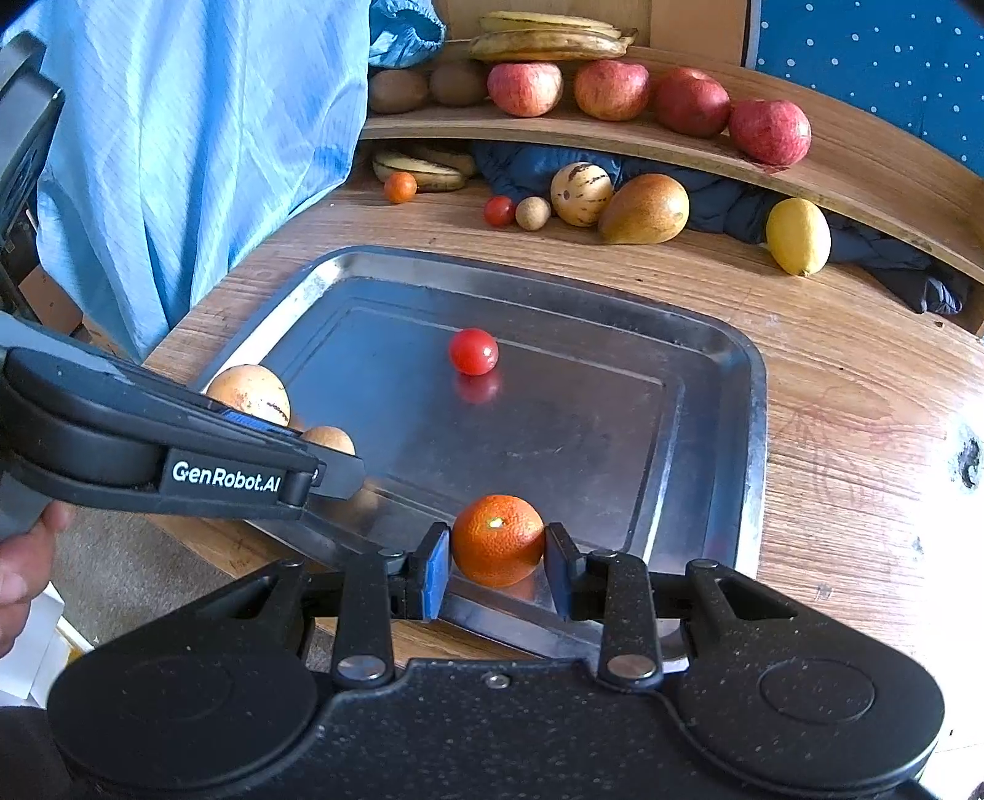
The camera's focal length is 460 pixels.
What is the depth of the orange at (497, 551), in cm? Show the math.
Actual span: about 3.1 cm
Edges: (496, 589), (499, 494)
Span in the image = sqrt((499 - 496)^2 + (589 - 494)^2) = 95 px
Depth = focal length * actual span / span in the image = 460 * 3.1 / 95 = 15.0 cm
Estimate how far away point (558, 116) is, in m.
0.339
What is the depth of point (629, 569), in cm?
8.8
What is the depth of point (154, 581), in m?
0.892
